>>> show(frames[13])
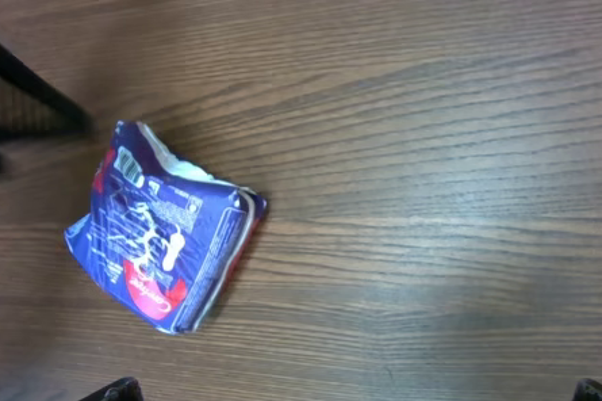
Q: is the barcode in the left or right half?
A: left
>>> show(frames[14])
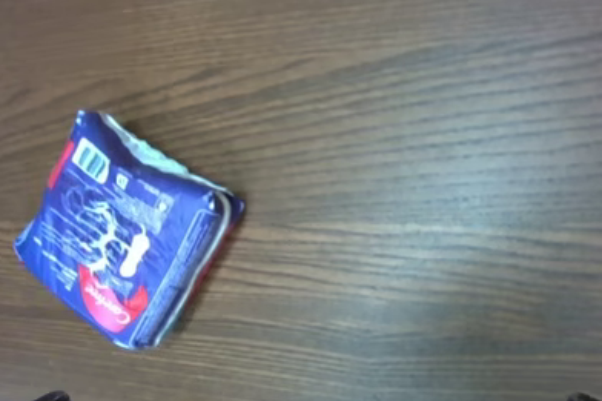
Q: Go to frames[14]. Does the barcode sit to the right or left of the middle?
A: left
